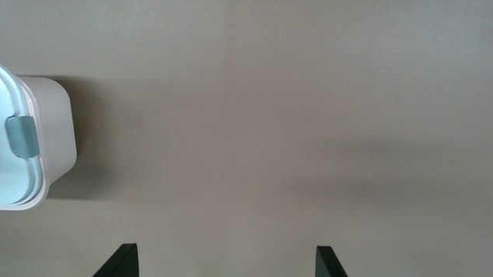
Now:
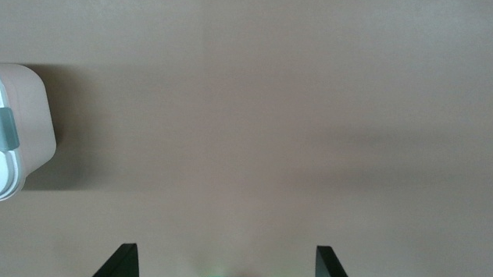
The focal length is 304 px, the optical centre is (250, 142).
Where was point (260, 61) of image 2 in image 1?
[278, 83]
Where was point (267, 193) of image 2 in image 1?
[279, 211]
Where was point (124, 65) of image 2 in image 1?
[147, 82]
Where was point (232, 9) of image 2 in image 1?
[254, 33]
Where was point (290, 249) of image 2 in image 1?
[299, 267]
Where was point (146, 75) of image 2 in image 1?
[167, 92]
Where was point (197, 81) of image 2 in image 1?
[216, 100]
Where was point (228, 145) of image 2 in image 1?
[243, 162]
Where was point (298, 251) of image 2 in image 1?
[307, 269]
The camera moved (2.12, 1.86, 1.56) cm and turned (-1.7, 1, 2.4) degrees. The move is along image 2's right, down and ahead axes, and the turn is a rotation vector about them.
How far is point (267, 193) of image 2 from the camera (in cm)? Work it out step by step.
Same point in image 1: (279, 211)
Lens distortion: small
Corrected for the turn = (279, 211) rotated by (1.7, -1, -2.4) degrees = (276, 200)
Disparity in x = 276 - 267 = 9 px, too small to triangulate
Depth ≈ 65.2 cm
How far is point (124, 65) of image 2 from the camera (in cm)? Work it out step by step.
Same point in image 1: (147, 82)
Lens distortion: small
Corrected for the turn = (147, 82) rotated by (1.7, -1, -2.4) degrees = (138, 77)
Disparity in x = 138 - 124 = 14 px
Pixels from centre = 138 - 250 = -112 px
Depth = (focal length · move right - pixels from centre · move ahead) / disparity = (304 · 2.12 - (-112) · 1.56) / 14 = (644.48 - (-174.72)) / 14 = 819.2 / 14 = 58.5 cm
